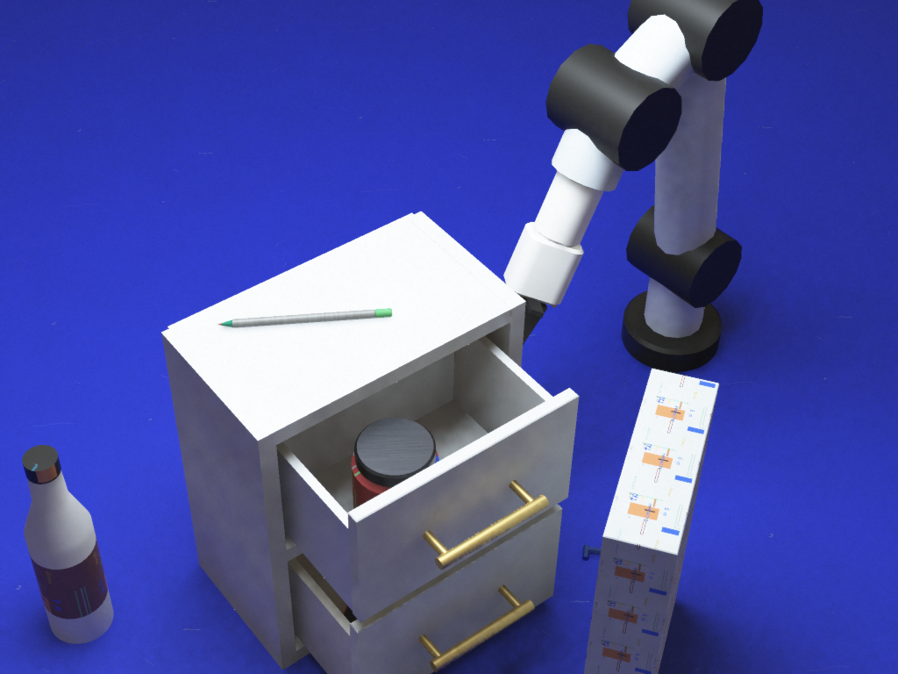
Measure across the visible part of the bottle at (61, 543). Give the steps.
Physical size ≈ 5.9 cm
Endpoints: (29, 553), (95, 534)
Size in pixels = √((95 − 29)² + (553 − 534)²) = 69 px
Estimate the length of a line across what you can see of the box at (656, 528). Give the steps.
Physical size ≈ 6.1 cm
Endpoints: (608, 519), (688, 535)
Size in pixels = √((688 − 608)² + (535 − 519)²) = 82 px
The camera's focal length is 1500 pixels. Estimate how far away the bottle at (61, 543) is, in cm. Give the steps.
Distance from the camera = focal length × physical size ÷ size in pixels = 1500 × 5.9 ÷ 69 = 128.3 cm
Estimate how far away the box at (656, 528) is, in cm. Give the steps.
Distance from the camera = focal length × physical size ÷ size in pixels = 1500 × 6.1 ÷ 82 = 111.6 cm
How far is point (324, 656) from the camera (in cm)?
136.4
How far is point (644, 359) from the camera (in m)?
1.686
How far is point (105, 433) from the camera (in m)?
1.609
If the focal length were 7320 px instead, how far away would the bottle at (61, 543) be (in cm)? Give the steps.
Distance from the camera = focal length × physical size ÷ size in pixels = 7320 × 5.9 ÷ 69 = 625.9 cm
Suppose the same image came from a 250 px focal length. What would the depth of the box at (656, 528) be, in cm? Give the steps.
Distance from the camera = focal length × physical size ÷ size in pixels = 250 × 6.1 ÷ 82 = 18.6 cm
